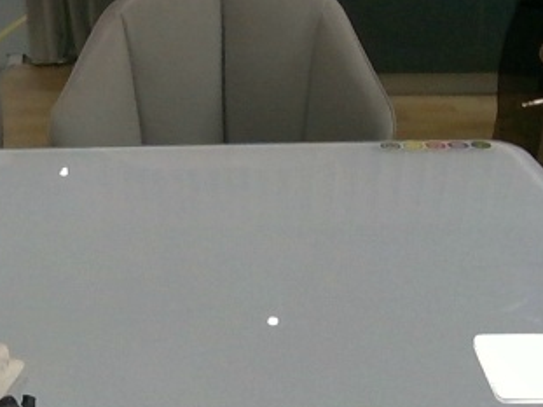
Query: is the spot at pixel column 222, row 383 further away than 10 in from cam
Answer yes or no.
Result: Yes
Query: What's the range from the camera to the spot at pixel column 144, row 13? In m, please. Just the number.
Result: 1.012
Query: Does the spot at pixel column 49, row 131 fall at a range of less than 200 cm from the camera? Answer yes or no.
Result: Yes
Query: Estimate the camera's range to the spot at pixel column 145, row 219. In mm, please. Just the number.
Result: 719
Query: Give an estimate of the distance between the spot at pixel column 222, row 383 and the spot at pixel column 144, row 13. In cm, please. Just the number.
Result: 67.6
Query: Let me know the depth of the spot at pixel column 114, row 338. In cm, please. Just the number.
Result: 53.5
